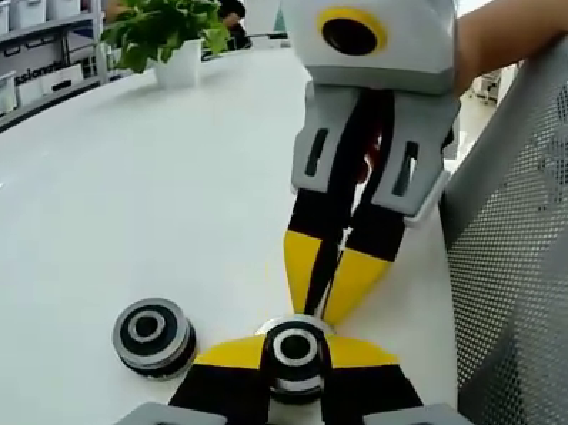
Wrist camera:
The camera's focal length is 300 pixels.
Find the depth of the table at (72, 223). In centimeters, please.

approximately 23.8 cm

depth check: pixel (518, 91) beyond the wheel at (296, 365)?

yes

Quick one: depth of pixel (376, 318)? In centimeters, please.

approximately 15.6 cm

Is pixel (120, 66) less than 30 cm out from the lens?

no

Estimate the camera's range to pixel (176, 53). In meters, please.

approximately 0.677 m

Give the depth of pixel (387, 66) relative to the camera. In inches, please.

approximately 4.1 in

